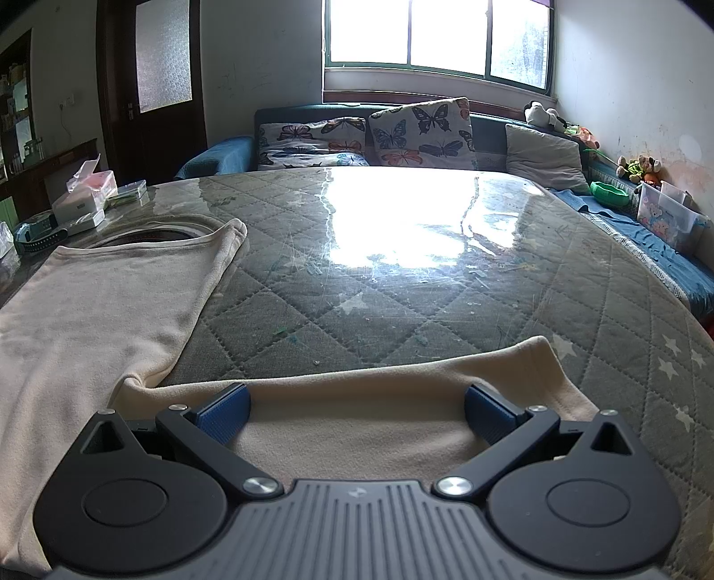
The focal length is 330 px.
<question>Say the depth of point (422, 135). A rough figure will do.</question>
<answer>Roughly 1695mm.</answer>
<question>How far does the camera sit from point (388, 143)? A rough figure will do.</question>
<answer>Roughly 1726mm.</answer>
<question>Compute the depth of point (601, 465) in camera coordinates. A rough figure will do.</question>
<answer>Roughly 49mm.</answer>
<question>Depth estimate for point (257, 455), please. A rough figure will do.</question>
<answer>Roughly 128mm.</answer>
